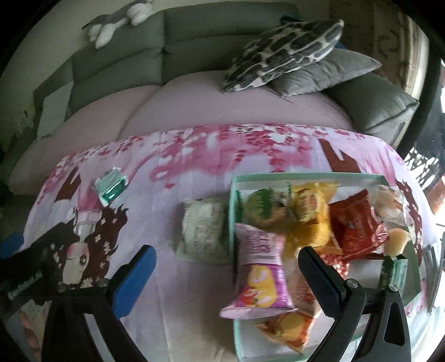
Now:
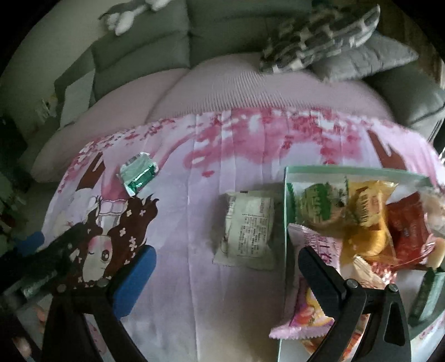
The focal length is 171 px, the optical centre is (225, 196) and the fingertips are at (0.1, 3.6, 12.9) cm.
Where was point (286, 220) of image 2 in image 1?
[233, 221]
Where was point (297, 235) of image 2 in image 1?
[241, 232]
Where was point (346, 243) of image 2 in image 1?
[288, 237]
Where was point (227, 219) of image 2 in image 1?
[184, 222]
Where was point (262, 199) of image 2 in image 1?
[212, 205]
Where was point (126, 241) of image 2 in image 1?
[100, 246]
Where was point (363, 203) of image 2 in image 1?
[303, 202]
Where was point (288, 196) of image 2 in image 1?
[236, 201]
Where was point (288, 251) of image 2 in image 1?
[234, 246]
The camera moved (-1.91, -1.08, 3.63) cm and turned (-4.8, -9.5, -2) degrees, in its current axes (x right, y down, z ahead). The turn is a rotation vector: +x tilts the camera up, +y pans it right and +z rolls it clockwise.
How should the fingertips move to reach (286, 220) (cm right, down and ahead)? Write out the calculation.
In image 1: (233, 221)
Lens distortion: too large to triangulate
Depth by eye ~ 16.4 cm
Right of the camera ~ 6.2 cm
Down from the camera ~ 2.4 cm
From the fingertips = (right, down, depth) - fingertips = (6.2, 2.4, 16.4) - (0.1, 3.6, 12.9) = (6.1, -1.2, 3.5) cm
Between the fingers? no
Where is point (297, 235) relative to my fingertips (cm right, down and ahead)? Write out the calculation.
In image 1: (241, 232)
Lens distortion: too large to triangulate
Depth by eye ~ 14.5 cm
Right of the camera ~ 6.6 cm
Down from the camera ~ 3.6 cm
From the fingertips = (right, down, depth) - fingertips = (6.6, 3.6, 14.5) - (0.1, 3.6, 12.9) = (6.5, 0.0, 1.6) cm
Between the fingers? no
